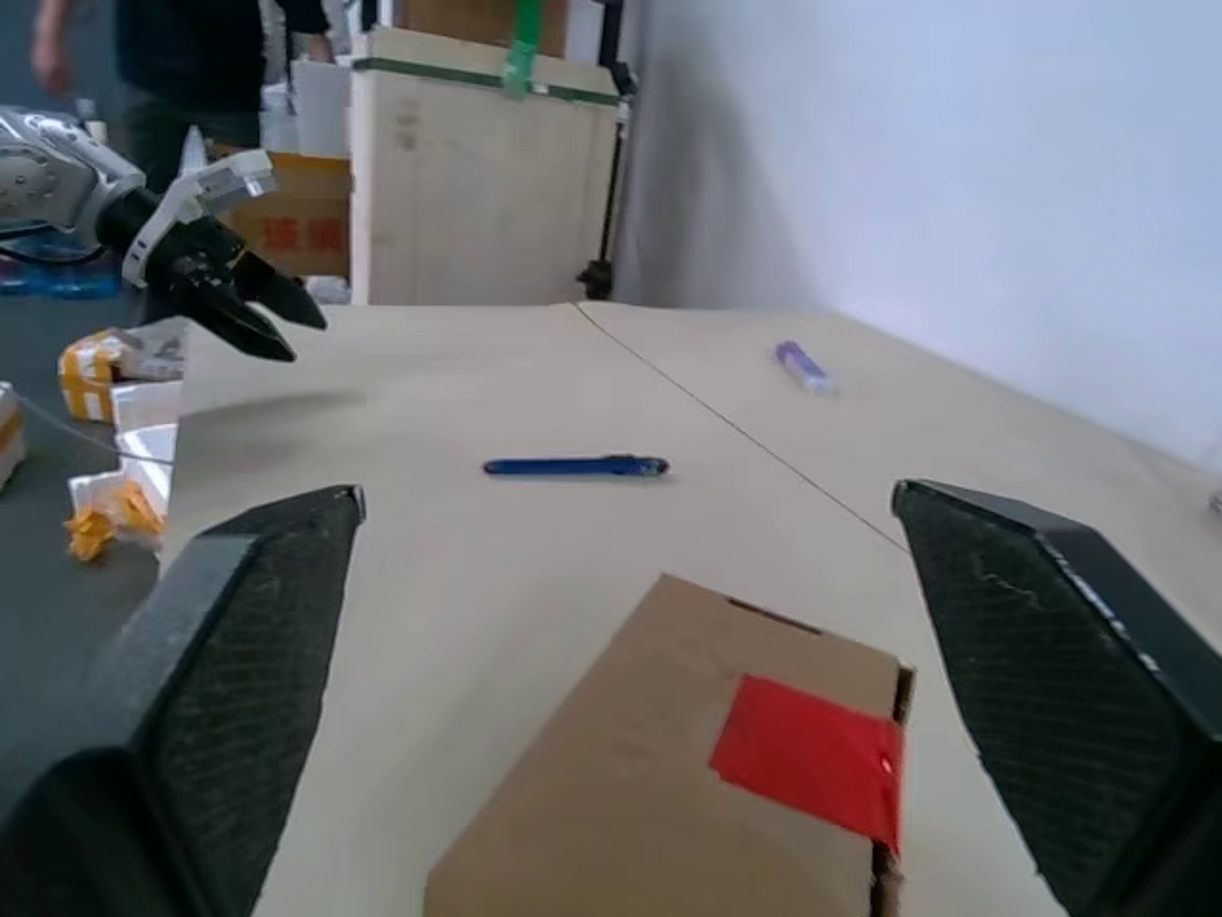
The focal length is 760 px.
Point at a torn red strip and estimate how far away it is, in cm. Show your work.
Pixel: (825, 759)
Edges: (726, 720), (900, 790)
Size in the image = √((900 - 726)² + (790 - 720)²) = 188 px
Real size ≈ 4.9 cm
Distance = focal length · real size / size in the image = 760 · 4.9 / 188 = 19.8 cm
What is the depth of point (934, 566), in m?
0.093
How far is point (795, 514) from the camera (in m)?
0.467
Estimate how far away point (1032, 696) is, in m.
0.072
